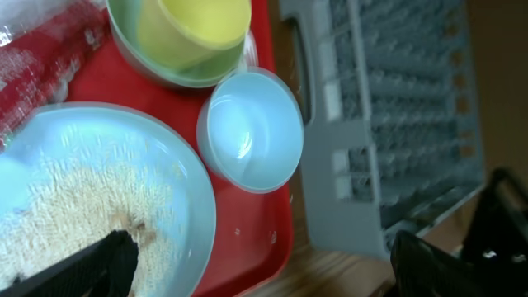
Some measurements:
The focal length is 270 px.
Q1. To reach the red tray located at (253, 239), which way would the light blue plate located at (96, 134) need to slide across the image, right or left? Return JSON.
A1. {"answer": "right"}

Q2. For reaching the red tray located at (253, 239), does the light blue plate located at (96, 134) go up or down in the picture? Return JSON.
A2. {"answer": "down"}

Q3. Relative to the light blue plate located at (96, 134), is the red tray located at (253, 239) farther from or closer to the camera? Return JSON.
A3. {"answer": "farther"}

